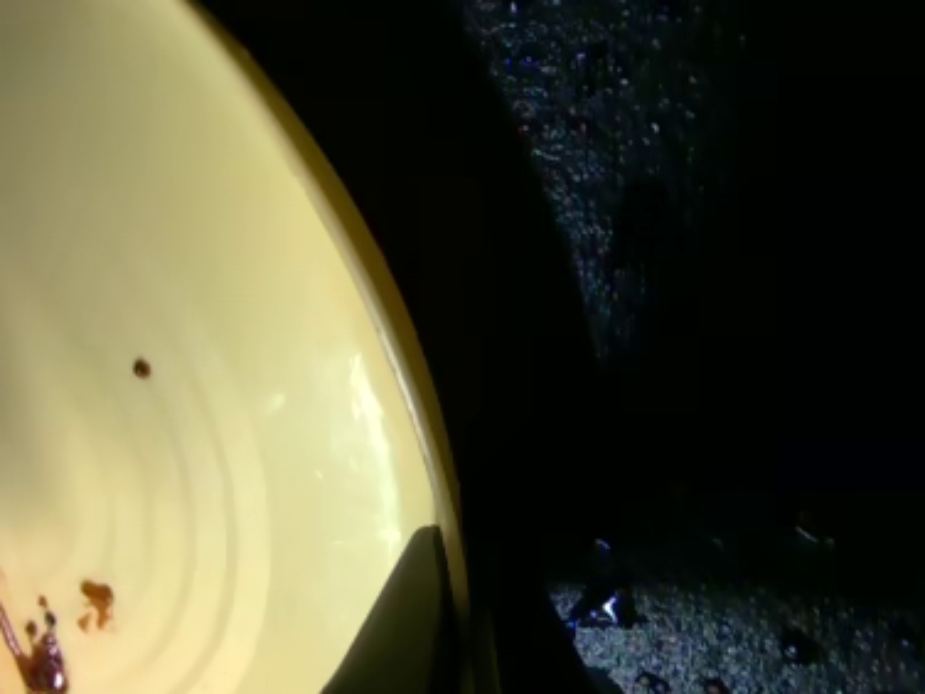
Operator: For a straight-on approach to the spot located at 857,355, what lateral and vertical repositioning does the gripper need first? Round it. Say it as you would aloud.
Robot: Right: four centimetres, then up: three centimetres
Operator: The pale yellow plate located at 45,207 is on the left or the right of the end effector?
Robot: Left
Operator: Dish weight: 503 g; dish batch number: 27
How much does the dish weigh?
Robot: 503 g
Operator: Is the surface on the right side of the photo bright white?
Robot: No, it is dark, mostly black.
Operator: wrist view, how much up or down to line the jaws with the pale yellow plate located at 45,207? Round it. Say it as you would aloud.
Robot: Up: four centimetres
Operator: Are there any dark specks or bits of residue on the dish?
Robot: Yes, there are a few.
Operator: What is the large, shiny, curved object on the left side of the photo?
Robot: It looks like a pale yellow plate or shallow dish.
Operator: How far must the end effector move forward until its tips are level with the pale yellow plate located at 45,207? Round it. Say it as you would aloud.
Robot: Three centimetres
